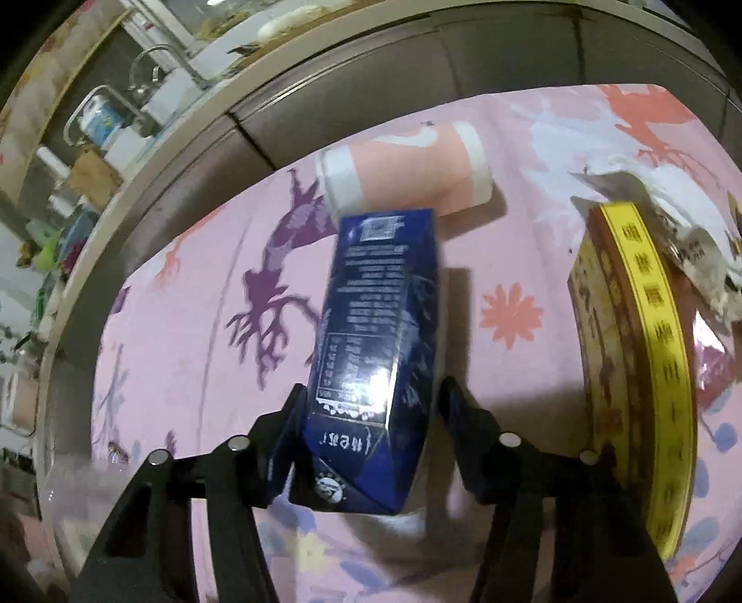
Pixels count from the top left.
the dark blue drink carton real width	4.3 cm
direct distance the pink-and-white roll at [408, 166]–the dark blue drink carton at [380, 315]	7.0 cm
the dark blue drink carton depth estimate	9.7 cm
